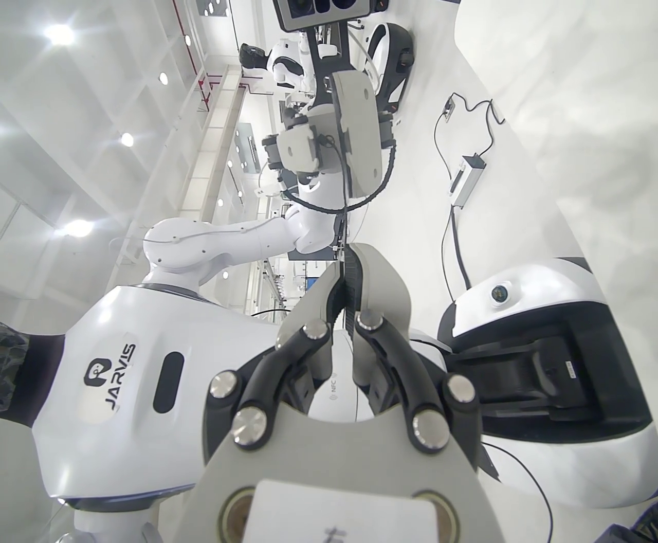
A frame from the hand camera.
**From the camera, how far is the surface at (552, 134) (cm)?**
22.8cm

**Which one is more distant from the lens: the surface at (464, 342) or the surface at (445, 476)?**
The surface at (464, 342)

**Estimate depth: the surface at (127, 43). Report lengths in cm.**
347.0cm

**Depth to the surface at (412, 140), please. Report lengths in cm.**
208.3cm

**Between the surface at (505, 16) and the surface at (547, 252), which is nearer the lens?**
The surface at (505, 16)

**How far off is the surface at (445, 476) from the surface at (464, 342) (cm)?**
90.8cm

